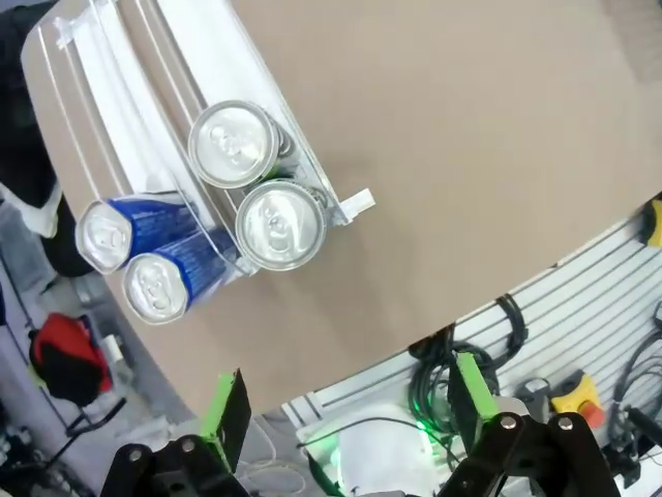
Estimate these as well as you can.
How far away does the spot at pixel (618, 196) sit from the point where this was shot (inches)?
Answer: Relative to the camera, the spot at pixel (618, 196) sits at a depth of 14.1 inches.
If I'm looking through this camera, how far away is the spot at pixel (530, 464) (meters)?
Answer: Measured from the camera, the spot at pixel (530, 464) is 0.089 meters away.
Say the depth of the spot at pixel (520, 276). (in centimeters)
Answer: The spot at pixel (520, 276) is at a depth of 38.1 centimeters.
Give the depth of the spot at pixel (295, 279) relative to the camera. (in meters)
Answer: The spot at pixel (295, 279) appears at a camera distance of 0.382 meters.
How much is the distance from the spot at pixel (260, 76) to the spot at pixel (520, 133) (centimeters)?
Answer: The estimated distance from the spot at pixel (520, 133) to the spot at pixel (260, 76) is 27.3 centimeters.
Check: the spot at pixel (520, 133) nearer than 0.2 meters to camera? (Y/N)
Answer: N.
